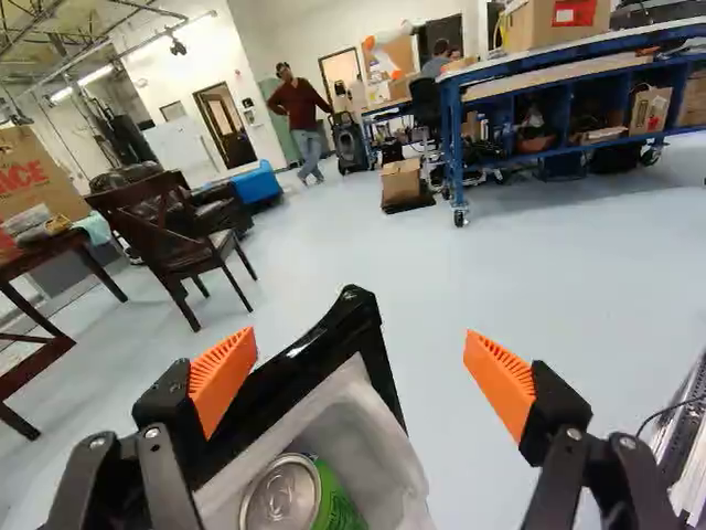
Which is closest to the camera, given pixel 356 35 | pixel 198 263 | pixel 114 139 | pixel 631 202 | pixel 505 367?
pixel 505 367

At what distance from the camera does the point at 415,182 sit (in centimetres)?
263.9

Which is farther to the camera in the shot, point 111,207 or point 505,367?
point 111,207

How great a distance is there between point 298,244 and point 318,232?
10.51 inches

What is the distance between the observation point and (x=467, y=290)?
141.6 centimetres

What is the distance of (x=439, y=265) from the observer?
1680 mm

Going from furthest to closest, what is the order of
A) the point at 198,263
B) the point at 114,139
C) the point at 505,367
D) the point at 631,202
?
the point at 114,139 > the point at 631,202 > the point at 198,263 > the point at 505,367

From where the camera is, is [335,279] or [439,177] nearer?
[335,279]

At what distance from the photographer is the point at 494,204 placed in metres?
2.260

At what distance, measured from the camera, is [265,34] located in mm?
5950

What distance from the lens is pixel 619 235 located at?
5.023ft

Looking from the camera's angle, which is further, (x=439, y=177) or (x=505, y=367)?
(x=439, y=177)

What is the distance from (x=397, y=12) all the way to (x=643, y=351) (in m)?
7.846

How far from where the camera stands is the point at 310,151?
176.09 inches

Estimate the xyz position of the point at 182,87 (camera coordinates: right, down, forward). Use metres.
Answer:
(-4.208, -4.329, 5.967)

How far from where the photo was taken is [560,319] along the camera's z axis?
113.8 cm

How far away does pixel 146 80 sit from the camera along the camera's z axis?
583.4 centimetres

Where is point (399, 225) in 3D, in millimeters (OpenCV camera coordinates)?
(315, -440, 2350)

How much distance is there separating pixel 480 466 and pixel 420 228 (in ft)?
5.713

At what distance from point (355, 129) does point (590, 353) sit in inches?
170.49

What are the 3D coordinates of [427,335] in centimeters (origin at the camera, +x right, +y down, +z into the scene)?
(29.4, 27.9, 123.0)

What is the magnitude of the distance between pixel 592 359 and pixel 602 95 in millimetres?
2003

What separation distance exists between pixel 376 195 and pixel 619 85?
221.0 centimetres
